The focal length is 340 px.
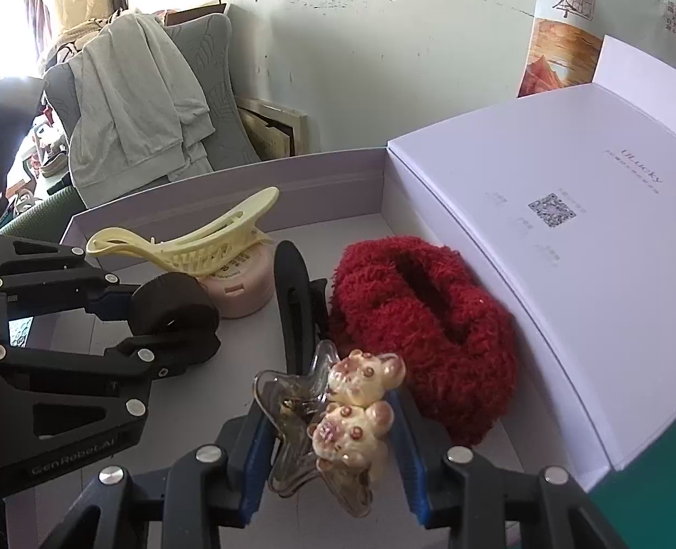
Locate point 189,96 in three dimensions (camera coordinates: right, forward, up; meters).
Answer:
(-0.313, 0.595, 0.388)

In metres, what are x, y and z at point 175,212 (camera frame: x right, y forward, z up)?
(-0.102, 0.192, 0.041)

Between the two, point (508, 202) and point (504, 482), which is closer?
point (504, 482)

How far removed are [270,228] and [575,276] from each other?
0.189 metres

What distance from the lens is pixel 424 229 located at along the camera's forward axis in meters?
0.188

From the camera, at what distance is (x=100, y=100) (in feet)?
1.575

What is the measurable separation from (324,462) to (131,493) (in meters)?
0.058

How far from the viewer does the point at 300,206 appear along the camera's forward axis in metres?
0.222

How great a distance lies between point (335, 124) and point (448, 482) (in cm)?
65.6

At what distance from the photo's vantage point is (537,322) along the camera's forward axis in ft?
0.363

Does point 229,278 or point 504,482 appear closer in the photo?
point 504,482

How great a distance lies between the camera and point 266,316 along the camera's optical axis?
192 mm

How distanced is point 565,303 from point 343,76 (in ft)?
1.879

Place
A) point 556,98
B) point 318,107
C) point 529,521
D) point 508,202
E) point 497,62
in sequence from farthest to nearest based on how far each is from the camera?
point 318,107, point 497,62, point 556,98, point 508,202, point 529,521

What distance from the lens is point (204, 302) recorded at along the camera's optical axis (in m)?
0.151

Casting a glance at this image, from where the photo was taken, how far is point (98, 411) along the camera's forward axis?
0.281 feet

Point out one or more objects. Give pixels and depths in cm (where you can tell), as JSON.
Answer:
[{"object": "printed pouch", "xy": [600, 2]}, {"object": "box lid", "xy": [606, 231], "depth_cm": 11.7}]

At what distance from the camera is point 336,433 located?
0.091 metres
